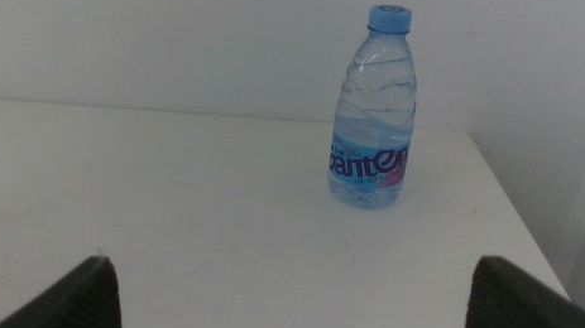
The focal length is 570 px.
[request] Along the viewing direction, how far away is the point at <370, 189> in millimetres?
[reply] 478 millimeters.
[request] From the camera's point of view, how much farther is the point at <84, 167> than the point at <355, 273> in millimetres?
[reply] 85 millimeters.
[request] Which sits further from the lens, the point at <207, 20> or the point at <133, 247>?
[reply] The point at <207, 20>.
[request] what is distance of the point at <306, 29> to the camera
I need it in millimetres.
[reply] 605 millimeters.
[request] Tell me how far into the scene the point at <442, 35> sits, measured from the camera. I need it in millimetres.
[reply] 607 millimeters.
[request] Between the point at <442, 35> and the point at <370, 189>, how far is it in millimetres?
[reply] 223 millimeters.
